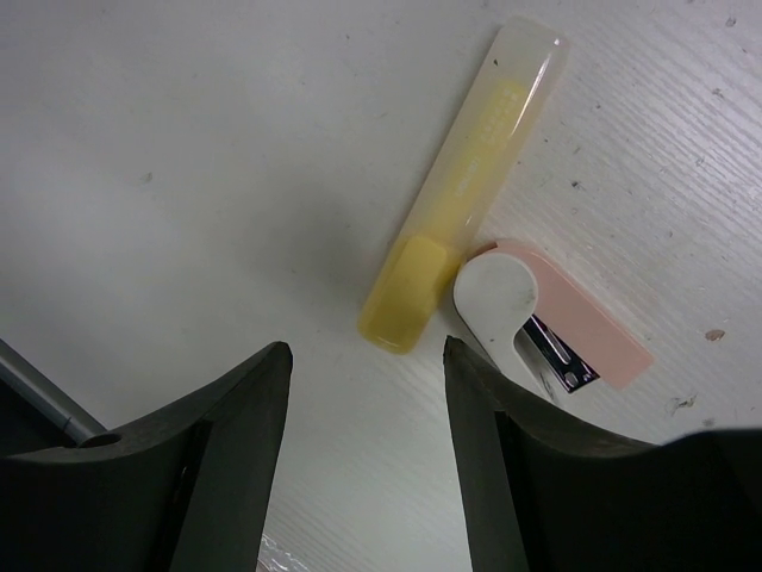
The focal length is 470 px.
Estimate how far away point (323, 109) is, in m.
0.170
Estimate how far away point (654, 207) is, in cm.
15.5
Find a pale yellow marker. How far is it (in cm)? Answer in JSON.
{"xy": [522, 64], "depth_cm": 14.5}
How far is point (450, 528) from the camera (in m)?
0.198
